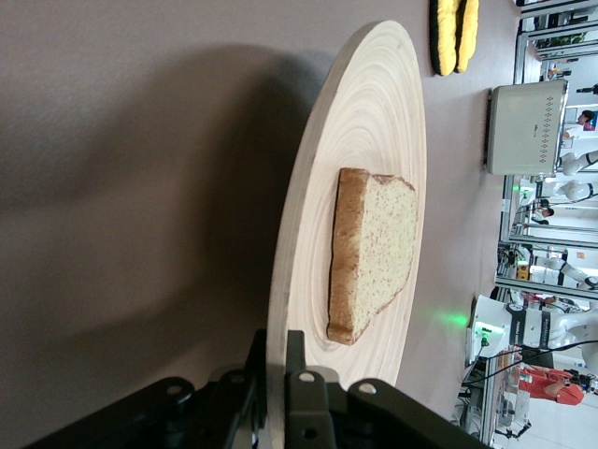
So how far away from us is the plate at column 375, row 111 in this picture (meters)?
0.249 meters.
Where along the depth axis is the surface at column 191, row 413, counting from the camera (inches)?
4.3 inches.
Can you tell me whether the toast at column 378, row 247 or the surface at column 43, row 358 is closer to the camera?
The surface at column 43, row 358.
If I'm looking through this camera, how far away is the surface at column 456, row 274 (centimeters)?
84.2 centimeters.
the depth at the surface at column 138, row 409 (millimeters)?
101 millimeters.
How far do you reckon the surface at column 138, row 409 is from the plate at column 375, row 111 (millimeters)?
220 millimeters.
